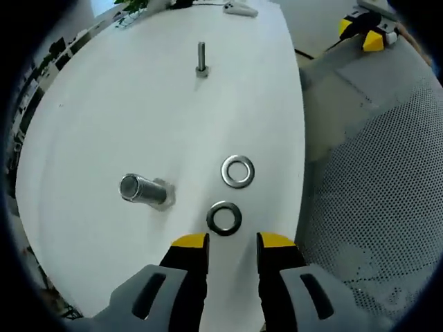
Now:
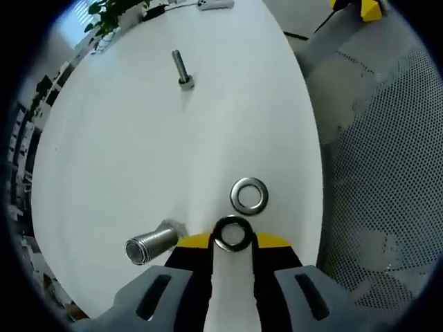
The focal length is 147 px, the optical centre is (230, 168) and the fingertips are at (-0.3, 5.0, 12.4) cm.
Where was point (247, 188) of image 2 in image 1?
[237, 164]
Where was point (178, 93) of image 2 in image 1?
[192, 78]
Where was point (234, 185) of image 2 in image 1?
[225, 159]
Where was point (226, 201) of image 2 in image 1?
[217, 172]
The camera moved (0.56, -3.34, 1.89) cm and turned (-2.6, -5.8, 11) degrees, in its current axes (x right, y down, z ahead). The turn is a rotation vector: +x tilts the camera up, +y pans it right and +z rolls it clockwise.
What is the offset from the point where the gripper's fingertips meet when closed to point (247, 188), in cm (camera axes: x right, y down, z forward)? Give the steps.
Match in image 1: (237, 164)
Lens distortion: small
With the camera's turn undone = (237, 164) rotated by (2.6, 5.8, -11) degrees = (250, 155)
Shift in y = 155 − 188 = -33 px
Pixels from centre = 155 − 168 = -13 px
Depth = (focal length × move down − pixels from centre × move ahead) ÷ shift = (147 × (-3.34) − (-13) × 1.89) ÷ (-33) = (-490.98 − (-24.57)) ÷ (-33) = -466.41 ÷ (-33) = 14.1 cm
Right of the camera = (x − centre x) × depth ÷ focal length = (247 − 230) × 14.1 ÷ 147 = 1.6 cm
Down from the camera = (y − centre y) × depth ÷ focal length = (188 − 168) × 14.1 ÷ 147 = 1.9 cm
Offset = (right, down, depth) − fingertips = (1.6, 1.9, 14.1) − (-0.3, 5.0, 12.4) = (1.9, -3.1, 1.7) cm
Between the fingers? no
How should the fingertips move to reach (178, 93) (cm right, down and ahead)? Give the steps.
Match in image 1: (192, 78)
Lens distortion: too large to triangulate
Depth by eye ≈ 17.2 cm
Right of the camera ≈ -7.0 cm
Down from the camera ≈ -10.3 cm
Offset = (right, down, depth) − fingertips = (-7.0, -10.3, 17.2) − (-0.3, 5.0, 12.4) = (-6.7, -15.3, 4.8) cm
Between the fingers? no
